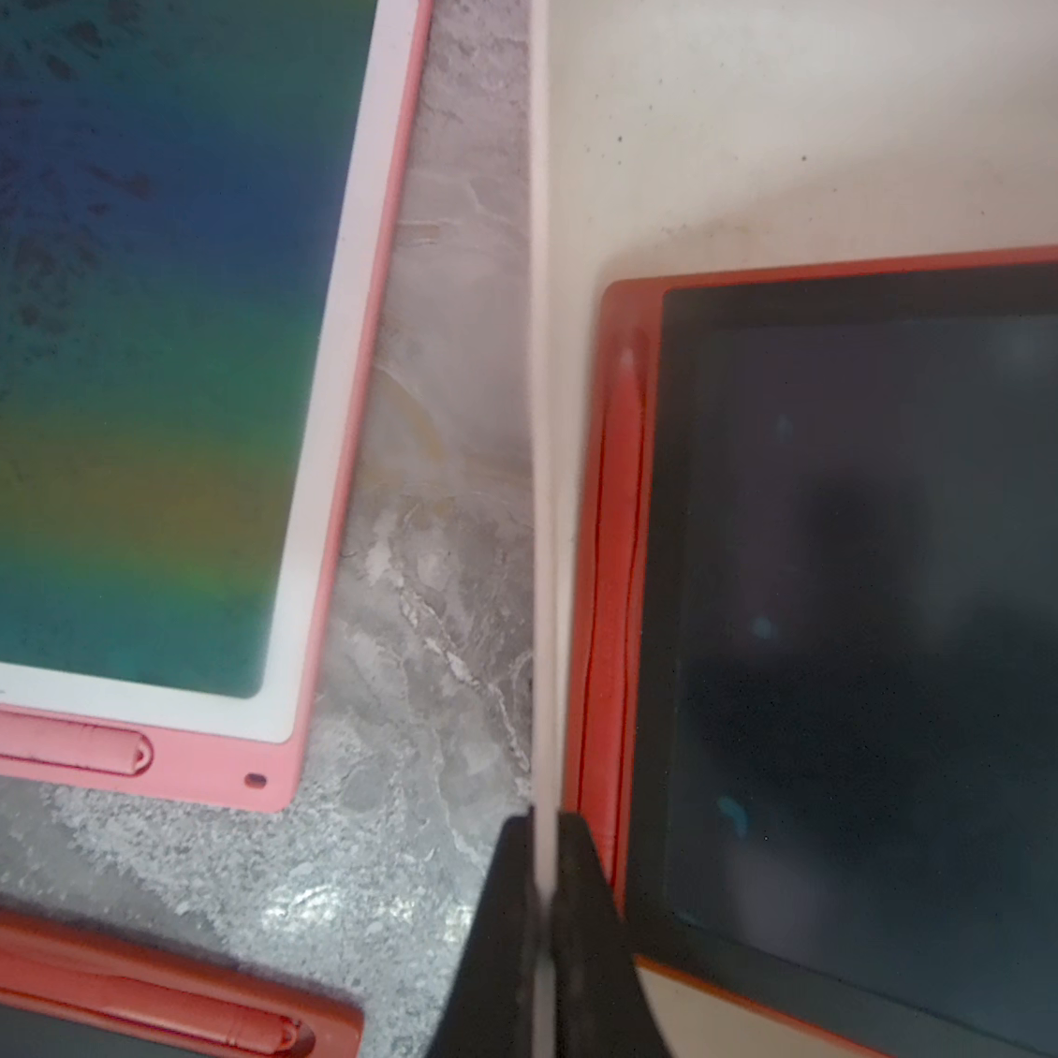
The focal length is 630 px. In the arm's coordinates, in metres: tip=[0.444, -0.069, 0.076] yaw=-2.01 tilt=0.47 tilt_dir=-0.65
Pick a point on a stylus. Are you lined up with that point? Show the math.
Stylus: pixel (44, 732)
Going straight down, the gripper lands at: (522, 700)
Gap right in the image: about -0.109 m
Gap up in the image: about -0.001 m
Image right, in the arm's axes = (cos(yaw), sin(yaw)) = (cos(-2.01), sin(-2.01)) = (-0.425, -0.905)
Image up, in the arm's axes = (-sin(yaw), cos(yaw)) = (0.905, -0.425)
Move = gap right * image right + gap up * image up = -0.109 * (-0.425, -0.905) + (-0.001) * (0.905, -0.425) = (0.045, 0.099) m
Goal = tip + move = (0.444, -0.069) + (0.045, 0.099) = (0.489, 0.030) m
Distance to move = sqrt(0.045^2 + 0.099^2) = 0.109 m
Lined up (within 0.02 m)? 0.109 >= 0.02, so no
